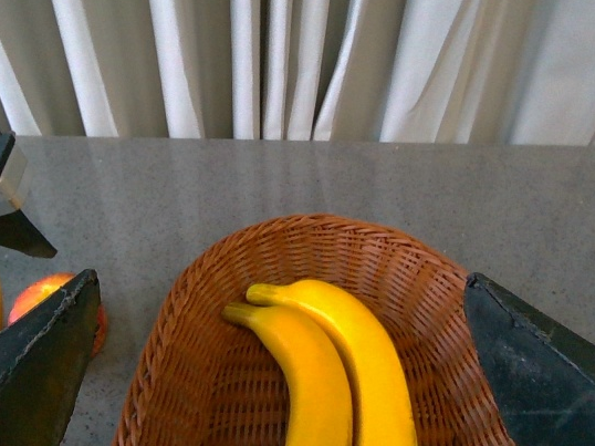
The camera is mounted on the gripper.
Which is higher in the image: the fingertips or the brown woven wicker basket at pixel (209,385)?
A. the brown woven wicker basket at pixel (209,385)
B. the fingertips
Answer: B. the fingertips
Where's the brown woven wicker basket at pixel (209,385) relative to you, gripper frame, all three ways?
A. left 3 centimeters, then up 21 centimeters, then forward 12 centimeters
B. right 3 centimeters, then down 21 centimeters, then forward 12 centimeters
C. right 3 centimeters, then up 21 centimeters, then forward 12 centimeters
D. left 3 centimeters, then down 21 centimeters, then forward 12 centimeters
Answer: D. left 3 centimeters, then down 21 centimeters, then forward 12 centimeters
